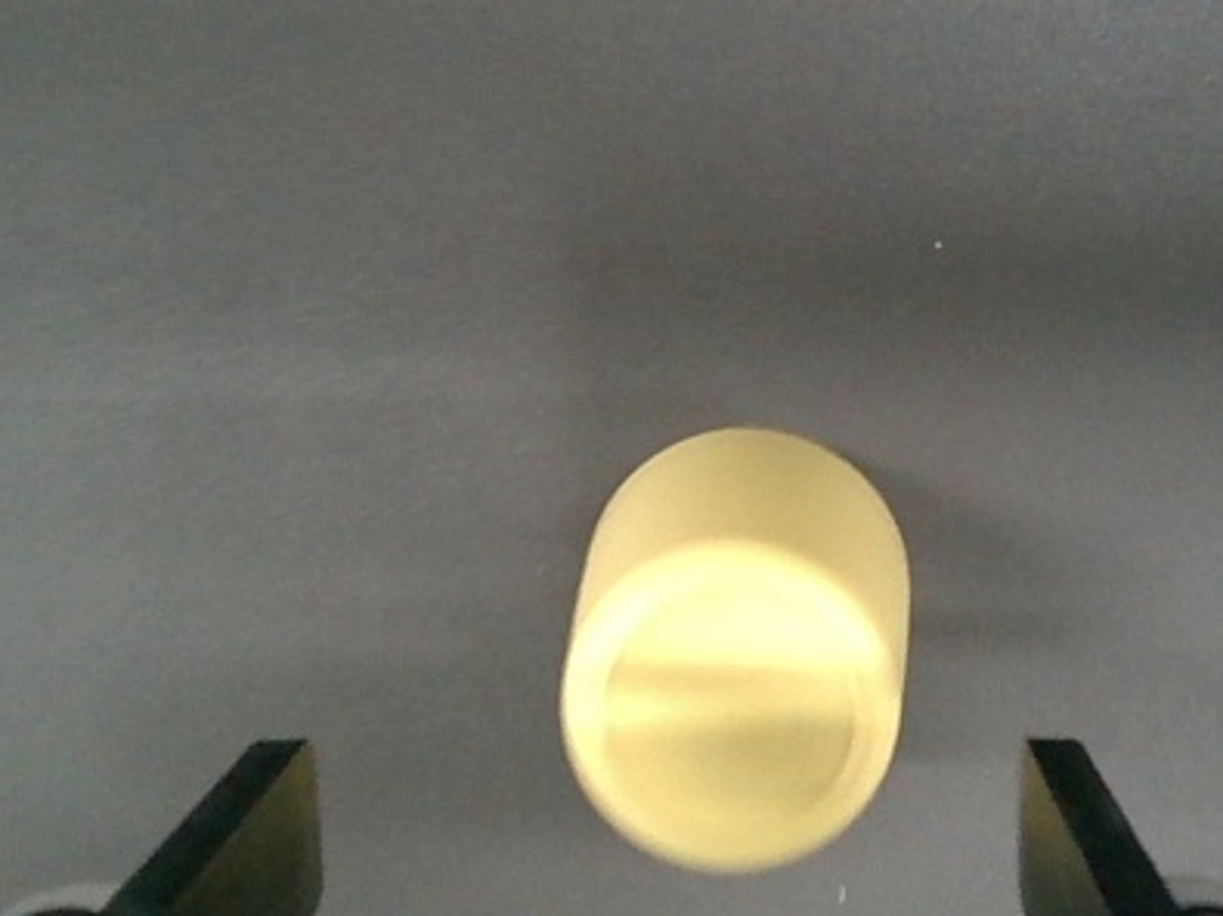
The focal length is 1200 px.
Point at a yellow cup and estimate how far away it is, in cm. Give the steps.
Location: (738, 632)
Endpoints: (573, 629), (901, 671)
Apparent size = sqrt((901 - 573)^2 + (671 - 629)^2) = 331 px
Physical size ≈ 5.7 cm
Distance = focal length * physical size / apparent size = 1200 * 5.7 / 331 = 20.7 cm
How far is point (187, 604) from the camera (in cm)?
29.3
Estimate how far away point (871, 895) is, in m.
0.290
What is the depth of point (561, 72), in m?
0.281
